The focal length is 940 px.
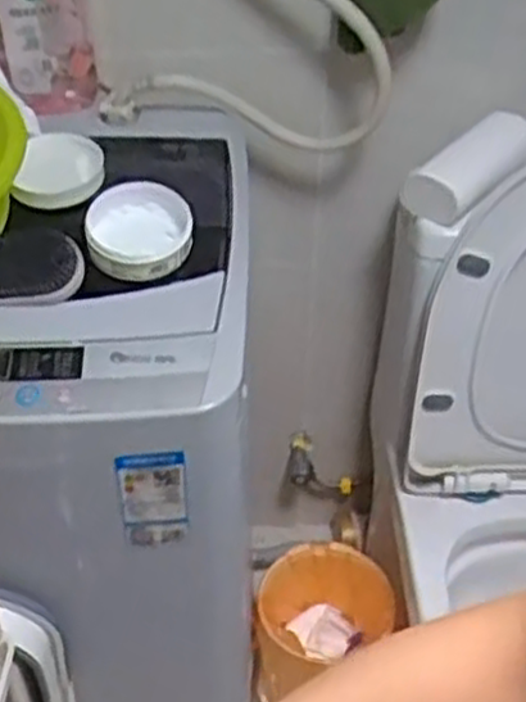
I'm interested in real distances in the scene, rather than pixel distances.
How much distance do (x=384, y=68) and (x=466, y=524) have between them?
58.5 cm

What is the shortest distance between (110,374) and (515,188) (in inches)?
20.44

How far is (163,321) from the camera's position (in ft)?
2.893

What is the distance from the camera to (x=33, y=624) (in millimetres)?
983

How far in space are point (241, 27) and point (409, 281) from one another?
13.65 inches

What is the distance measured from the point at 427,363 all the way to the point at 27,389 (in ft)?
1.710

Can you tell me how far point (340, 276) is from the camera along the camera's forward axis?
131.8 centimetres

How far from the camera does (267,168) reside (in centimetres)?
117.6

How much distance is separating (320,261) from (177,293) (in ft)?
1.443

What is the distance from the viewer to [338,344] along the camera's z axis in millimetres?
1424

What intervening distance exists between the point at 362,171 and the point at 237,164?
224mm

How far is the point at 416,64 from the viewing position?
3.636 feet

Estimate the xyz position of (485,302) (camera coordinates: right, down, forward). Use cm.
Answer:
(25.9, -5.4, 114.1)

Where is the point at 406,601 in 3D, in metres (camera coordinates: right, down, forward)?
(0.200, 0.349, 1.296)

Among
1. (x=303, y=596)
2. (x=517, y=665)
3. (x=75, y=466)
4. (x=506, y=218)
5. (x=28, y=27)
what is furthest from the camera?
(x=303, y=596)

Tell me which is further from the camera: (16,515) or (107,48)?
(107,48)

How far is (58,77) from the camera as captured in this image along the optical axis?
104.6 cm

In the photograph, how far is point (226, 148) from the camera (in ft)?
3.420

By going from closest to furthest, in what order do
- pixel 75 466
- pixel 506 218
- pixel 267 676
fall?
1. pixel 75 466
2. pixel 506 218
3. pixel 267 676

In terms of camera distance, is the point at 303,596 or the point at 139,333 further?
the point at 303,596

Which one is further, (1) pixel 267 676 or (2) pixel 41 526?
(1) pixel 267 676

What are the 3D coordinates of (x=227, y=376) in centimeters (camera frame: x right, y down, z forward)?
(-3.3, 2.5, 88.5)

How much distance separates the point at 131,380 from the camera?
0.849 metres
